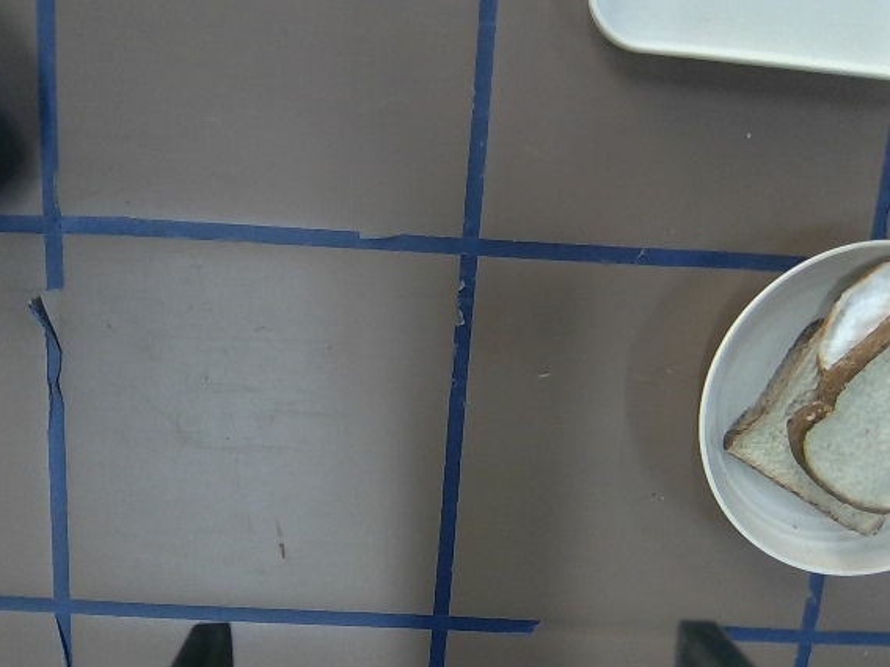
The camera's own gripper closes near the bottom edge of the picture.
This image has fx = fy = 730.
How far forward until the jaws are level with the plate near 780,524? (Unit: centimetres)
28.9 centimetres
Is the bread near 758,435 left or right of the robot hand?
right
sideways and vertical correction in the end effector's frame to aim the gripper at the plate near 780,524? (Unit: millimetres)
right: 228 millimetres and down: 66 millimetres
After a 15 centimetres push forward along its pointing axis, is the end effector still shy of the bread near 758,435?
yes
